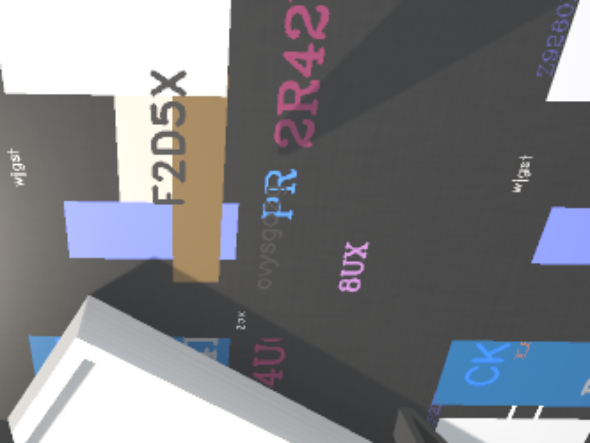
estimated depth of pixel (334, 338) ... 8.1 inches.
estimated depth of pixel (418, 24) ... 6.5 inches.
estimated depth of pixel (334, 287) ... 7.7 inches.
estimated depth of pixel (470, 203) ... 7.5 inches.
